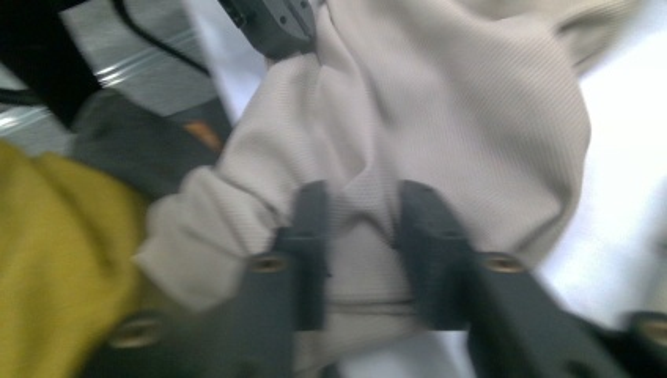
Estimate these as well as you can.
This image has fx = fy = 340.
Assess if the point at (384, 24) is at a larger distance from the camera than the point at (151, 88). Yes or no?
no
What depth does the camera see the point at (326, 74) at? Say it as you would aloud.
twelve centimetres
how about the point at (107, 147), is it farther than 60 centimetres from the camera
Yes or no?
no
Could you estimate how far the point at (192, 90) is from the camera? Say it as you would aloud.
one hundred ten centimetres
